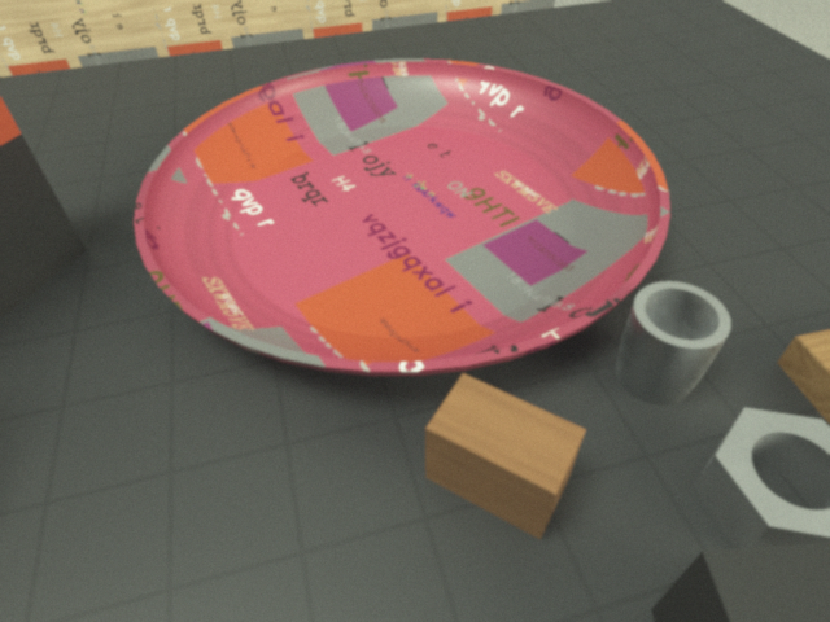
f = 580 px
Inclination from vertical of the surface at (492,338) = 61 degrees
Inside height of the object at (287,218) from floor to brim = 2.4 cm
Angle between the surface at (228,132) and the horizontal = 42 degrees
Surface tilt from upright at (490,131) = 67 degrees
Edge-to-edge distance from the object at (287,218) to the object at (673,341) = 0.5 cm
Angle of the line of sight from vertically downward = 43 degrees
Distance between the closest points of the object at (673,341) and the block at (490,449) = 4.1 cm
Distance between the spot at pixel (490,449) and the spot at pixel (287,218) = 16.6 cm
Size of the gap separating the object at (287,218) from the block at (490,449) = 0.5 cm
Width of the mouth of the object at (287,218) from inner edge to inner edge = 22.5 cm
